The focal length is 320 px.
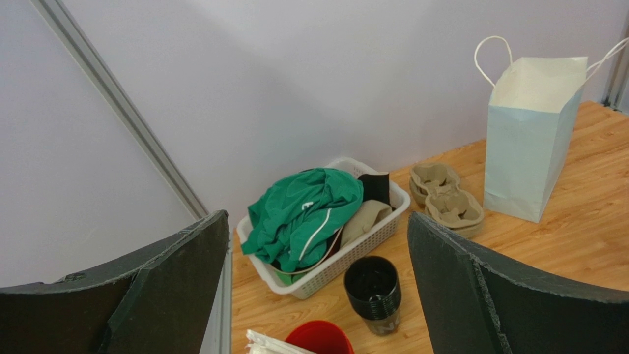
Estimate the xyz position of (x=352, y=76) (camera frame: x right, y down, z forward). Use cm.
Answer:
(7.8, -24.0, 74.3)

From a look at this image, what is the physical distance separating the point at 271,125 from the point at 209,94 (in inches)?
6.13

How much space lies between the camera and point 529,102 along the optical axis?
578 millimetres

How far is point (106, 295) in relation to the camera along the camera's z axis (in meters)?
0.06

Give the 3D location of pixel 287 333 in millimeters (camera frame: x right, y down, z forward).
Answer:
(-63, 309, 642)

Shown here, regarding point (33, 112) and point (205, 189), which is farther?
point (205, 189)

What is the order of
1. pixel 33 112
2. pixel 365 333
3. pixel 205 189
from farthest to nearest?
pixel 205 189, pixel 365 333, pixel 33 112

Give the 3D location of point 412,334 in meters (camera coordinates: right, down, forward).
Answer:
(0.169, 0.279, 0.575)

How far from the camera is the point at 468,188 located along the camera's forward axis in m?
0.80

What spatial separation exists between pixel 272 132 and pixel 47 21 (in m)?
0.46

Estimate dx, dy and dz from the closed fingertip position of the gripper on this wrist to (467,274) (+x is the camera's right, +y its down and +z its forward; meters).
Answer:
(0.042, 0.007, -0.061)

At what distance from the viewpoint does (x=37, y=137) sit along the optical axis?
0.47 m

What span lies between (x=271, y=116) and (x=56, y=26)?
0.42m

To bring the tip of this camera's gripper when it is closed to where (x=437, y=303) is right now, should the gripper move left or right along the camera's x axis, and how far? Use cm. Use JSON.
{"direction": "right", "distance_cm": 4.2}

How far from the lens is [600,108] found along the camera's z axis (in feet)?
2.89

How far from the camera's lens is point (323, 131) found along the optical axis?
2.656 feet

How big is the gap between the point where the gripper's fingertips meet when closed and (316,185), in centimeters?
51.2

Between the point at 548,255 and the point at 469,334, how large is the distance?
2.193 ft

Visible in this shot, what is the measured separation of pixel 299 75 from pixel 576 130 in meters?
0.75

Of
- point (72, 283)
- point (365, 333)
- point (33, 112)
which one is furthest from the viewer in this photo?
point (365, 333)

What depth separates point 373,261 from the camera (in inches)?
21.67

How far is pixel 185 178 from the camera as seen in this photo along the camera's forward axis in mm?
809

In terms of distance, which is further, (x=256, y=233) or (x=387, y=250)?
(x=387, y=250)

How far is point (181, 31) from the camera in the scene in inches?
24.44

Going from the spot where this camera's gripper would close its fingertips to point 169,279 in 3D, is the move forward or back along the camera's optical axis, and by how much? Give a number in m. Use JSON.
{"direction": "back", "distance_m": 0.059}

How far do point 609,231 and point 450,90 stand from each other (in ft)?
1.46

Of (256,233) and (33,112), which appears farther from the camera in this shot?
(256,233)
